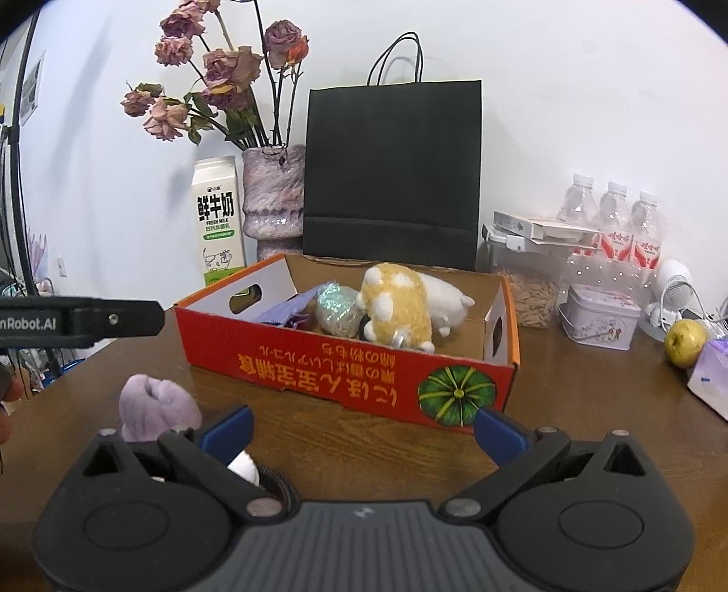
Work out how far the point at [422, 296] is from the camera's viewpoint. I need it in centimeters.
30.7 cm
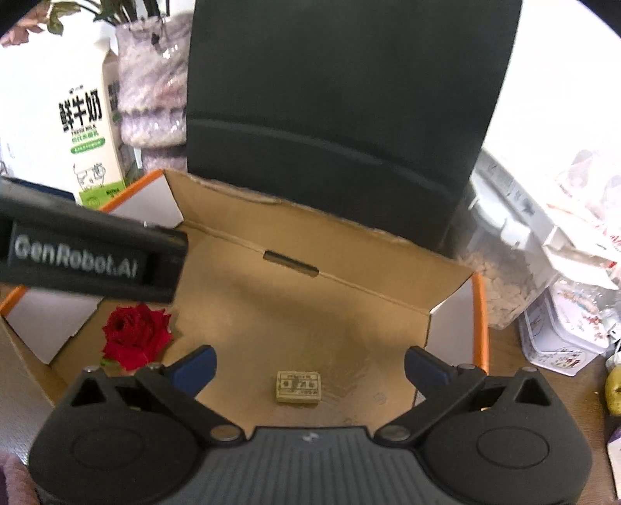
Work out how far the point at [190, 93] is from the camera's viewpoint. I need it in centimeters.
20.6 cm
